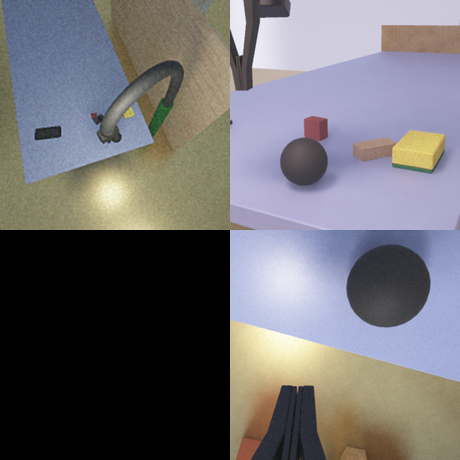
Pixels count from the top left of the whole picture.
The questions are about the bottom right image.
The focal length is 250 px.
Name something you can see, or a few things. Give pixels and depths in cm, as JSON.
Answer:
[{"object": "ball", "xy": [388, 285], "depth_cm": 17.7}]

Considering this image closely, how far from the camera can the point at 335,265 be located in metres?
0.228

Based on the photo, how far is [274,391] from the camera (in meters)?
1.143

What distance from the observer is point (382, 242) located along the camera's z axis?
0.222 m

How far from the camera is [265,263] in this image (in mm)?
219

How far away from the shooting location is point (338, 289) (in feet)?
0.786

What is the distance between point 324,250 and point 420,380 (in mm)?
1072

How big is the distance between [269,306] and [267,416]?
111.2cm

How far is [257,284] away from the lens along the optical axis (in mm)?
227

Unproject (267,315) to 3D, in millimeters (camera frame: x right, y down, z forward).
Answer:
(-80, -30, 245)

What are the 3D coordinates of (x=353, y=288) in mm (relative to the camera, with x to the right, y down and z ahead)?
(7, -44, 191)

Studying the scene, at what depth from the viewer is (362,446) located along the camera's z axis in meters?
1.406

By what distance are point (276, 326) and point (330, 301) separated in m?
0.063

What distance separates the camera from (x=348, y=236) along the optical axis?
21.6 centimetres
